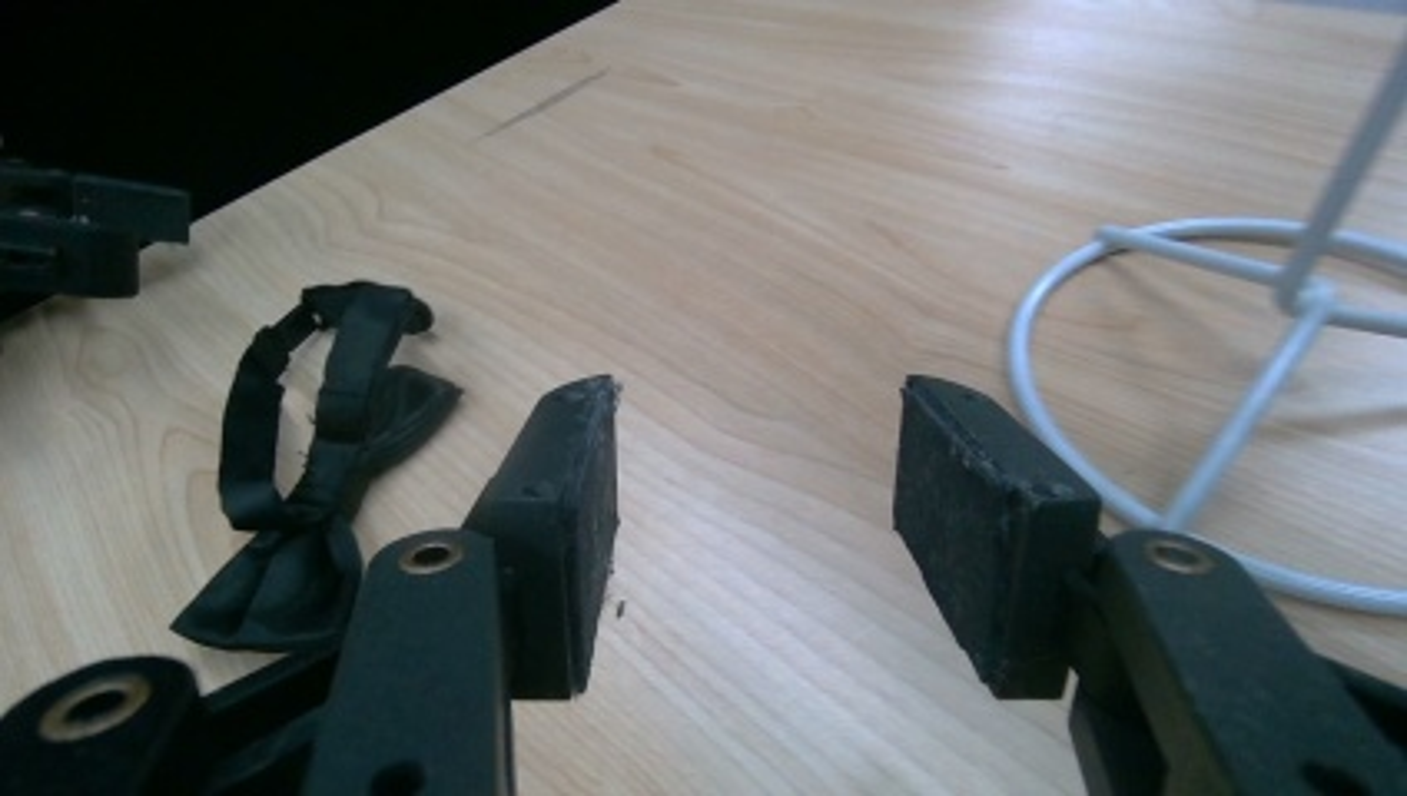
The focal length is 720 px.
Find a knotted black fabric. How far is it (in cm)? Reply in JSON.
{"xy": [270, 605], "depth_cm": 17.7}
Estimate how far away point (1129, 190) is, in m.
0.256
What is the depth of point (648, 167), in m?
0.319
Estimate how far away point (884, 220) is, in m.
0.267
